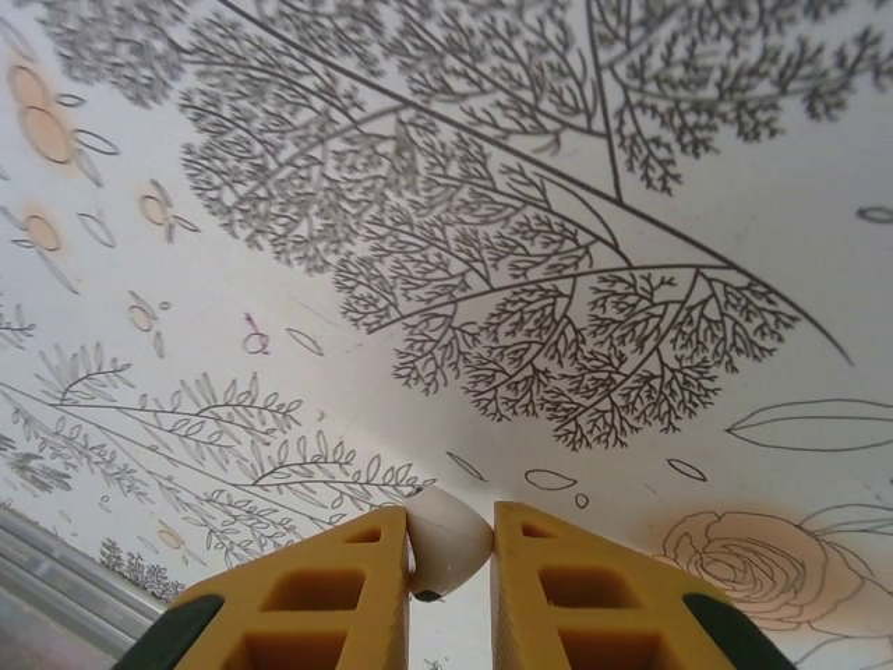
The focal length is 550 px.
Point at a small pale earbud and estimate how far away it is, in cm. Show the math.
Position in the image: (445, 546)
Edges: (446, 491), (454, 589)
Span in the image = √((454 − 446)² + (589 − 491)²) = 98 px
Physical span ≈ 1.6 cm
Distance from the camera = focal length × physical span / span in the image = 550 × 1.6 / 98 = 9.0 cm
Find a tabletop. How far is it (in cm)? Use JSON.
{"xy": [558, 168], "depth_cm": 6.7}
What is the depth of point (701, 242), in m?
0.07
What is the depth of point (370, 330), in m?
0.09
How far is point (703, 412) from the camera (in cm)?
7.6
